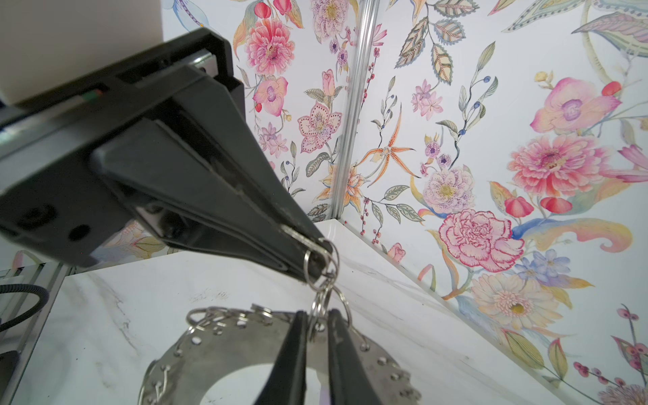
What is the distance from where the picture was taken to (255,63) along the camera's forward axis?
0.573 meters

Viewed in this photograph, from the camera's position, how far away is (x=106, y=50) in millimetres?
77

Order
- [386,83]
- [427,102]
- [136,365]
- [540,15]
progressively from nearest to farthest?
[136,365], [540,15], [427,102], [386,83]

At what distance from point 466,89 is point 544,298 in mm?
423

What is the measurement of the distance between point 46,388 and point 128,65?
18.10 inches

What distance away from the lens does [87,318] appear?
1.271 ft

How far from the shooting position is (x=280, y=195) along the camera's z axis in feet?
0.287

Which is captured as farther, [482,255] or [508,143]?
[482,255]

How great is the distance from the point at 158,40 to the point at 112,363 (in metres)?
0.450

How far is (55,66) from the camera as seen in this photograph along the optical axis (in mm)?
68

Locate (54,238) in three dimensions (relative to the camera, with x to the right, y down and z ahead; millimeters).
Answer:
(-83, 14, 72)

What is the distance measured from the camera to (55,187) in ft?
0.208

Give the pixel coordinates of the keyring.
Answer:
[319, 307]

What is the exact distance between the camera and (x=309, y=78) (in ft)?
2.173

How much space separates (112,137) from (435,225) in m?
0.649

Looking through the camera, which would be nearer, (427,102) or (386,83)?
(427,102)

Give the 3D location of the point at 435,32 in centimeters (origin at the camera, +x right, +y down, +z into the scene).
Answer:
(29.1, -36.4, 55.2)

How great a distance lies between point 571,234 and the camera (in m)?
0.396
